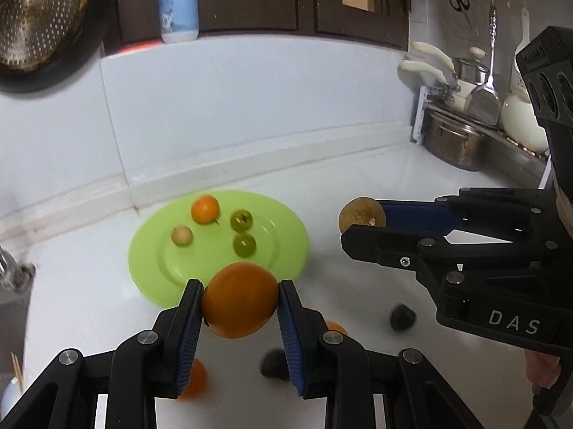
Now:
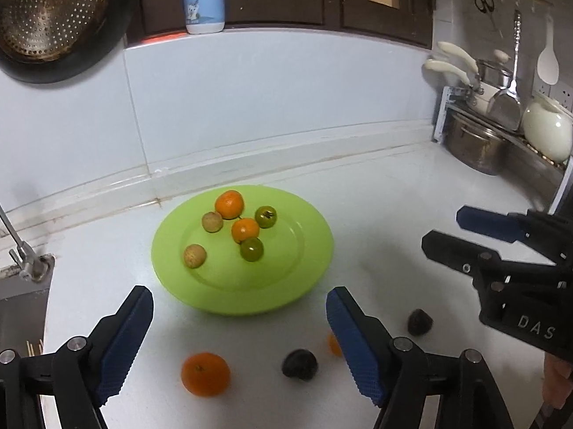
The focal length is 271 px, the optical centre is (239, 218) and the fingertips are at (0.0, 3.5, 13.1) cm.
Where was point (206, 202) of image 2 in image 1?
[182, 207]
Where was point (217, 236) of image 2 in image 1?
[193, 242]
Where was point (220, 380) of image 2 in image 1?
[196, 383]
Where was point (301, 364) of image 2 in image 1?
[279, 364]
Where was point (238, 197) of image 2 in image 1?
[213, 202]
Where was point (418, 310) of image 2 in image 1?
[400, 304]
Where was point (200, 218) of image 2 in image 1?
[177, 225]
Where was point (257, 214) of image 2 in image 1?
[233, 217]
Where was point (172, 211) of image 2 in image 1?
[149, 218]
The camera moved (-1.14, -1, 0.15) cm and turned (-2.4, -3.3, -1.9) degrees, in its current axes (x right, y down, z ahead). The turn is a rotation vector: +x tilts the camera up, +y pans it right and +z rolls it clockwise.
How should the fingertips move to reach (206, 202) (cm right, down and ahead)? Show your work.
Match in image 1: (182, 207)
Lens distortion: small
With the camera's turn undone = (182, 207) rotated by (2.4, 3.3, 1.9) degrees = (199, 194)
Shift in y = 194 - 202 = -8 px, too small to triangulate
Depth ≈ 38.6 cm
Right of the camera = (x - centre x) × depth / focal length = (206 - 239) × 38.6 / 271 = -4.7 cm
Down from the camera = (y - centre y) × depth / focal length = (202 - 218) × 38.6 / 271 = -2.3 cm
From the fingertips = (right, down, depth) - fingertips = (-4.7, -2.3, 38.6) - (0.0, 3.5, 13.1) = (-4.7, -5.8, 25.5) cm
Would the fingertips close on that exact spot? no
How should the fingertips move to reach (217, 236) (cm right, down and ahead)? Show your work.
Match in image 1: (193, 242)
Lens distortion: small
With the camera's turn undone = (193, 242) rotated by (2.4, 3.3, 1.9) degrees = (208, 229)
Shift in x = 208 - 217 = -9 px, too small to triangulate
Depth ≈ 34.7 cm
Right of the camera = (x - centre x) × depth / focal length = (217 - 239) × 34.7 / 271 = -2.8 cm
Down from the camera = (y - centre y) × depth / focal length = (236 - 218) × 34.7 / 271 = 2.3 cm
From the fingertips = (right, down, depth) - fingertips = (-2.8, 2.3, 34.7) - (0.0, 3.5, 13.1) = (-2.8, -1.2, 21.6) cm
Would the fingertips close on that exact spot? no
